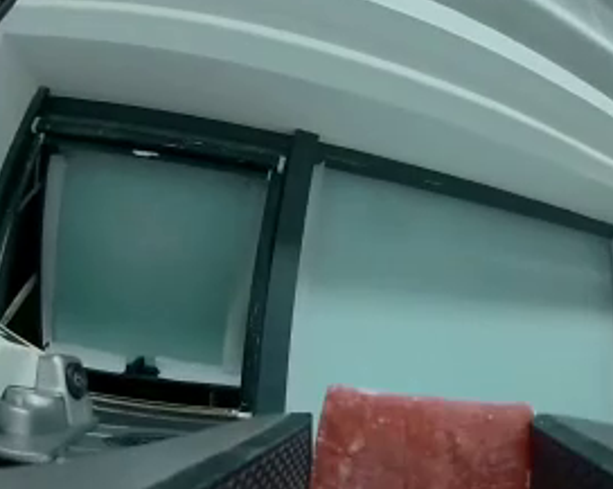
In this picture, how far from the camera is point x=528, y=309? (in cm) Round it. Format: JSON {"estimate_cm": 116}
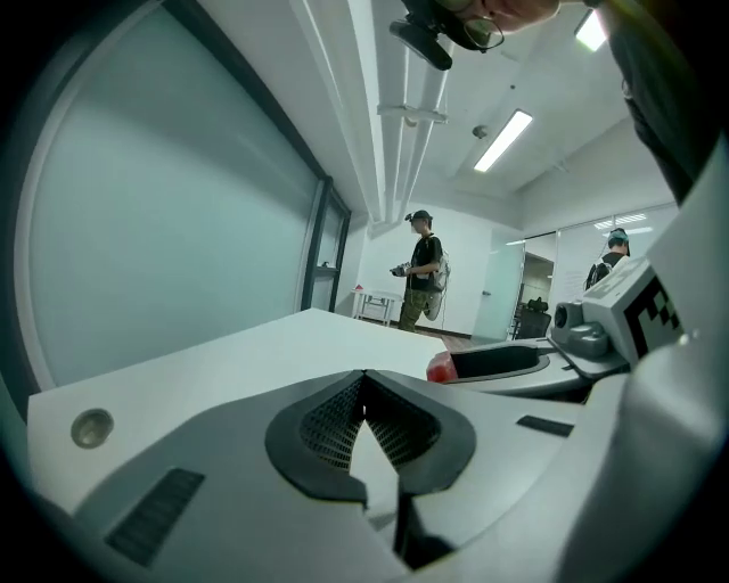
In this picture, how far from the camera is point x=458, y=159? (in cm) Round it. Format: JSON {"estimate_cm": 239}
